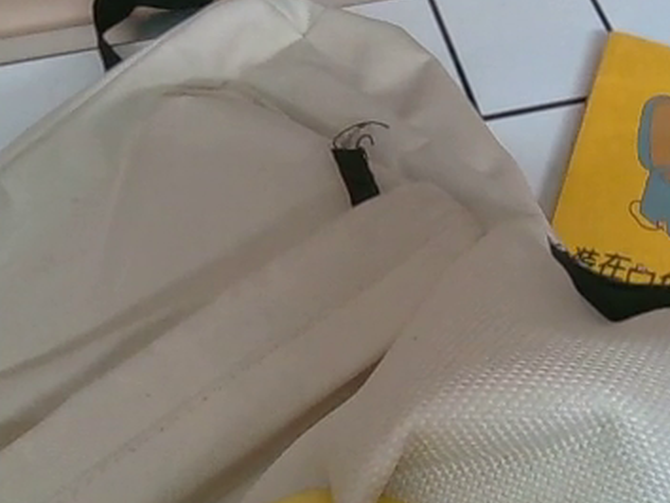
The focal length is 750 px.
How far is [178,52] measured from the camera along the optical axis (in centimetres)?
36.4

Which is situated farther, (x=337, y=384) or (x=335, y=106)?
(x=335, y=106)

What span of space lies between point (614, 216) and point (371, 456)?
32.7 centimetres

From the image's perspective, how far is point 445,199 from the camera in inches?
13.20

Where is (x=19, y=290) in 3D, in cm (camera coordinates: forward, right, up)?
(33.3, -14.1, -1.7)

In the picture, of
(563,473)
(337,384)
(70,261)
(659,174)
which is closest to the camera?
(563,473)

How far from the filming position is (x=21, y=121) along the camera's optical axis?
41.3 centimetres

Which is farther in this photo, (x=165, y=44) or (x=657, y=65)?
(x=657, y=65)

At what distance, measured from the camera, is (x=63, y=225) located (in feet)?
1.127

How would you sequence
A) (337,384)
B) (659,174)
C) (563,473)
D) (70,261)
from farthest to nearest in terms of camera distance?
(659,174)
(70,261)
(337,384)
(563,473)

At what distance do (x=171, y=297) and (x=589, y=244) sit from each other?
0.206 metres

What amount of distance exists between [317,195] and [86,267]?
0.357 feet

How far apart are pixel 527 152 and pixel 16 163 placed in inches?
10.37

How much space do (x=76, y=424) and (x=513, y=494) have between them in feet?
0.758

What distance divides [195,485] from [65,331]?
3.72 inches

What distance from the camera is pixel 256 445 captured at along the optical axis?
0.929 ft

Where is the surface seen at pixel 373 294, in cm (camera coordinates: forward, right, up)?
(31.2, 1.6, -1.8)

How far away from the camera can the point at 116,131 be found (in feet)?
1.173

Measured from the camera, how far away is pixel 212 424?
0.287 meters

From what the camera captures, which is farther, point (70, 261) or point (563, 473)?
point (70, 261)

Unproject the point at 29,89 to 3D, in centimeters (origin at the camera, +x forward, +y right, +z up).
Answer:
(42.3, -17.4, 9.2)

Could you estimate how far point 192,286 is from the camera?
329 mm

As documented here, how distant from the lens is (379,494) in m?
0.086
